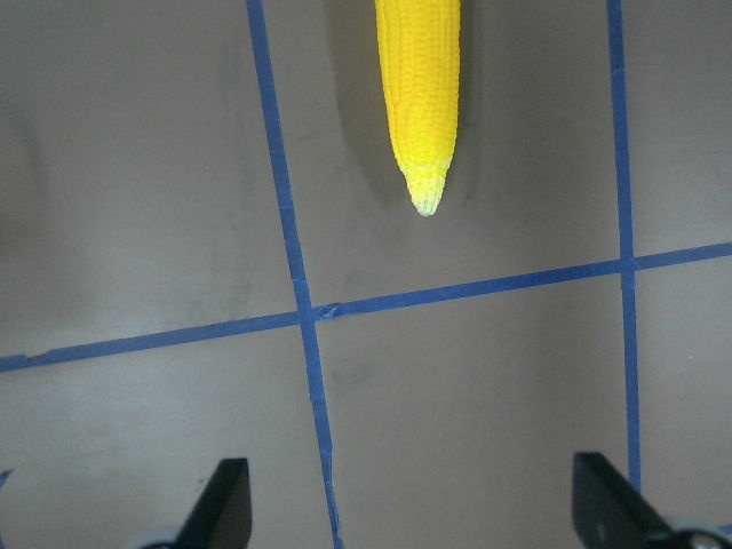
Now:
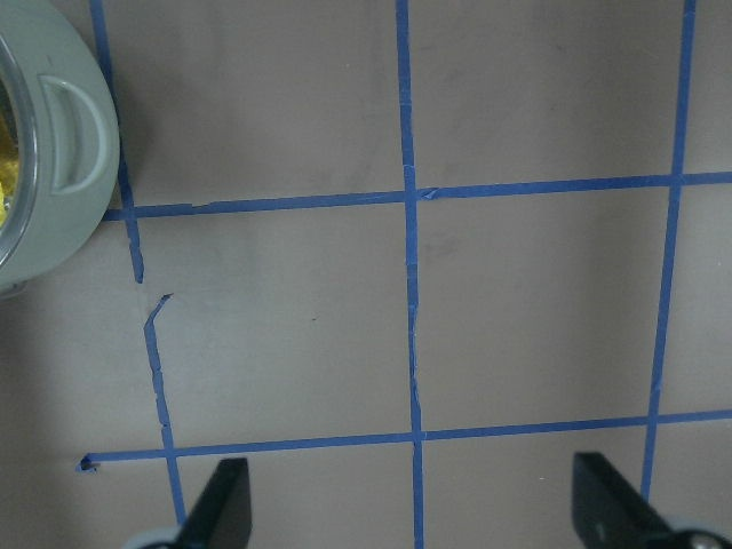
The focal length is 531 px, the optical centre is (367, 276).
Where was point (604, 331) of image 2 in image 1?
[566, 451]
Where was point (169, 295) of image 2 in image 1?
[10, 471]
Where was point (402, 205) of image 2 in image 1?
[296, 328]
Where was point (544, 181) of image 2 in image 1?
[470, 282]
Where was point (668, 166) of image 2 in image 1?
[616, 250]
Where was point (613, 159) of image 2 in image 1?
[549, 249]
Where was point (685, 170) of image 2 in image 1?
[637, 253]
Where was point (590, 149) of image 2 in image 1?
[520, 239]
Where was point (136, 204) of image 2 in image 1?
out of view
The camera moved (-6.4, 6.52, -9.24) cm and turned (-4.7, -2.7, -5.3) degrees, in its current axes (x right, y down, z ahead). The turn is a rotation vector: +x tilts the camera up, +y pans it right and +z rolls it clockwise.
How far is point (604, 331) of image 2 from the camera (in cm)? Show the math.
In image 1: (566, 451)
Lens distortion: small
With the camera's turn undone = (566, 451) rotated by (4.7, 2.7, 5.3) degrees = (575, 425)
Parallax in y = 425 - 331 = 94 px
Pixels from centre = 425 - 276 = 149 px
Depth = (focal length · move down - pixels from centre · move ahead) / parallax = (531 · 6.52 - 149 · (-9.24)) / 94 = (3462.12 - (-1376.76)) / 94 = 4838.88 / 94 = 51.5 cm
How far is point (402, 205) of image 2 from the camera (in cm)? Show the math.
In image 1: (296, 328)
Lens distortion: small
With the camera's turn undone = (296, 328) rotated by (4.7, 2.7, 5.3) degrees = (319, 279)
Parallax in x = 319 - 402 = -83 px
Pixels from centre = 319 - 367 = -48 px
Depth = (focal length · move right - pixels from centre · move ahead) / parallax = (531 · (-6.4) - (-48) · (-9.24)) / (-83) = (-3398.4 - 443.52) / (-83) = -3841.92 / (-83) = 46.3 cm
